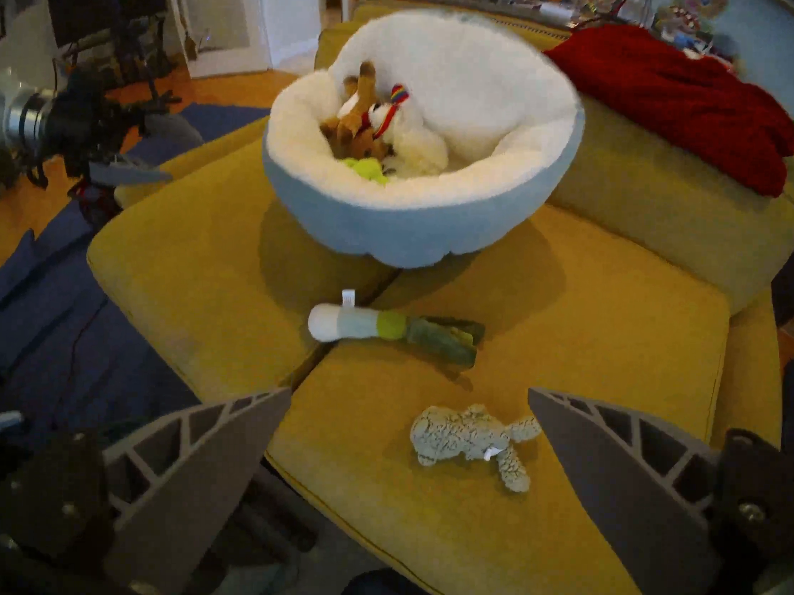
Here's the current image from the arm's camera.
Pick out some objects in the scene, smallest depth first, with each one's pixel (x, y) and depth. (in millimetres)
gray spotted plush toy: [438, 433]; 375 mm
green leek plush toy: [455, 340]; 446 mm
yellow-green plush toy: [370, 168]; 559 mm
brown plush toy: [350, 133]; 562 mm
white plush toy: [399, 123]; 562 mm

